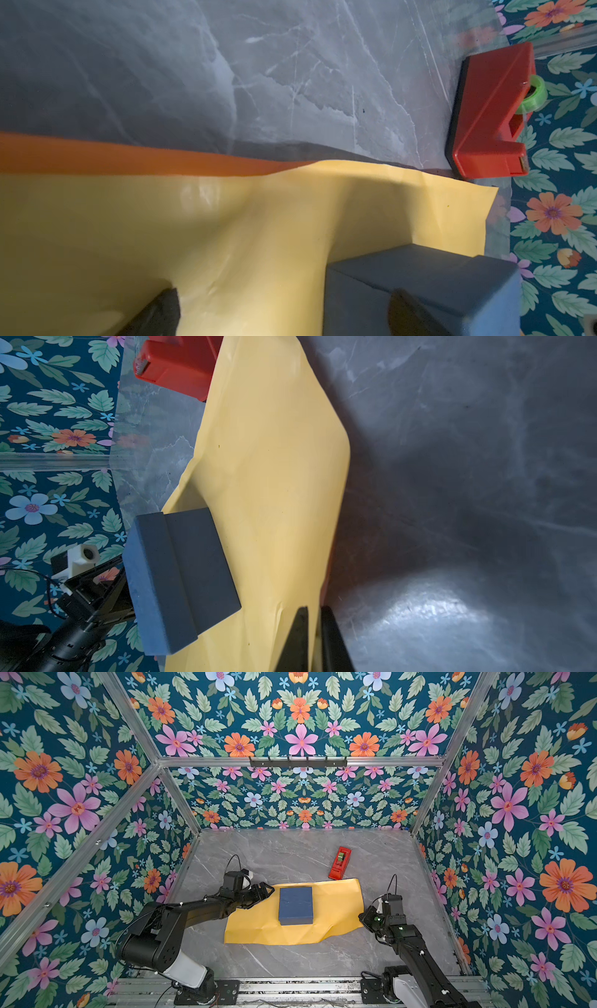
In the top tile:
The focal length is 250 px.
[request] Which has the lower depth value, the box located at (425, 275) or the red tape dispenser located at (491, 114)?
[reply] box
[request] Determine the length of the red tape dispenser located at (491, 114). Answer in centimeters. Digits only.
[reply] 15.6
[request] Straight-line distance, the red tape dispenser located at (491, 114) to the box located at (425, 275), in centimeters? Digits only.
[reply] 23.5
